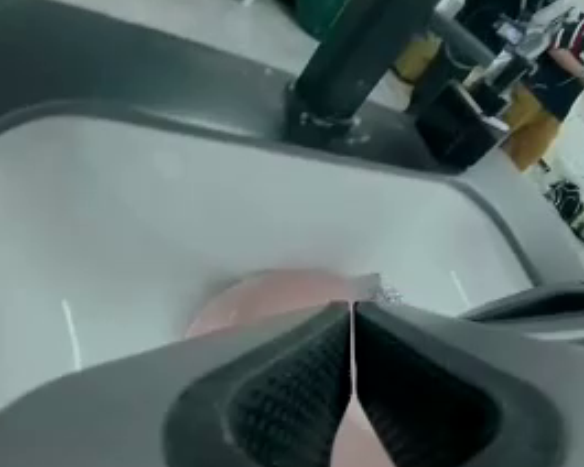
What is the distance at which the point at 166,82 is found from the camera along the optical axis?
0.626 feet

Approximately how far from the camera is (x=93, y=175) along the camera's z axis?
0.172m

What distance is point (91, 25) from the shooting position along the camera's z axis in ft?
0.592

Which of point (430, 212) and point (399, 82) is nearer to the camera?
point (430, 212)

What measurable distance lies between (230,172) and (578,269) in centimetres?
46.4

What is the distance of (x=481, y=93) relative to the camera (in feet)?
0.912

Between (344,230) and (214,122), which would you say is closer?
(214,122)

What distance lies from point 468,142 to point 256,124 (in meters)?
0.222

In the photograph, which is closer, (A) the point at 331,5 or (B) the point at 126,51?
(B) the point at 126,51

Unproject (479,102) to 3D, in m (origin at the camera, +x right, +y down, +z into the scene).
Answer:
(0.188, -0.126, 0.282)

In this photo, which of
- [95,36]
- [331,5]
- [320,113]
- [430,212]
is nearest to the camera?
[95,36]

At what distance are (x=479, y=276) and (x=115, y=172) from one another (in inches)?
12.00

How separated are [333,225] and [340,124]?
8.0cm

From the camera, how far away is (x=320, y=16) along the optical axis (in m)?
2.015

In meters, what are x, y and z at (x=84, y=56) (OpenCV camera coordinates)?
(-0.129, -0.098, 0.168)

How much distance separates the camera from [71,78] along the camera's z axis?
6.20 inches

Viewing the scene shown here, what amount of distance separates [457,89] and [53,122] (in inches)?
13.57

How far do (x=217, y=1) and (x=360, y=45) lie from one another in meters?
2.117

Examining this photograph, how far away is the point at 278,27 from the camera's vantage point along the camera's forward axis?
195.5 cm

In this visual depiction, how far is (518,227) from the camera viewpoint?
0.339 meters

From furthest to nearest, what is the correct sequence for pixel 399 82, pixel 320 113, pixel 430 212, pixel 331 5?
pixel 399 82 → pixel 331 5 → pixel 430 212 → pixel 320 113

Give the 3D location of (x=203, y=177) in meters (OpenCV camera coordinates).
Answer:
(-0.054, -0.033, 0.201)

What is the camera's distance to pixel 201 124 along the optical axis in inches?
7.45
